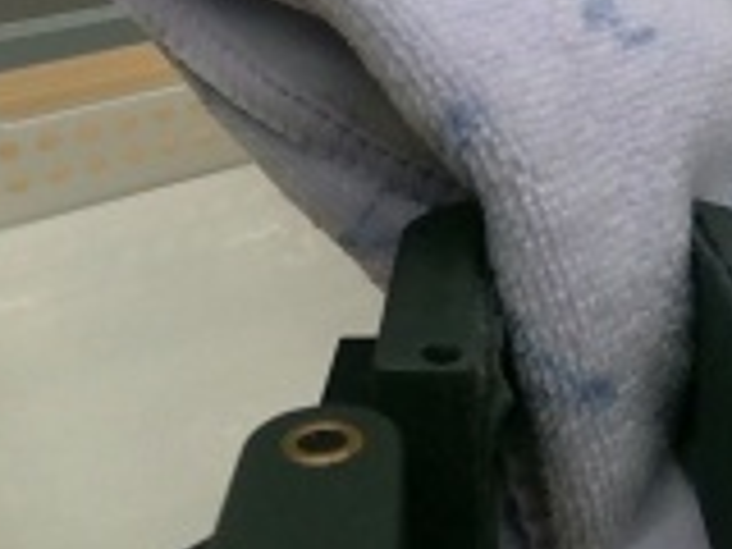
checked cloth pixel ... checked cloth not visible
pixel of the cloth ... x=702, y=25
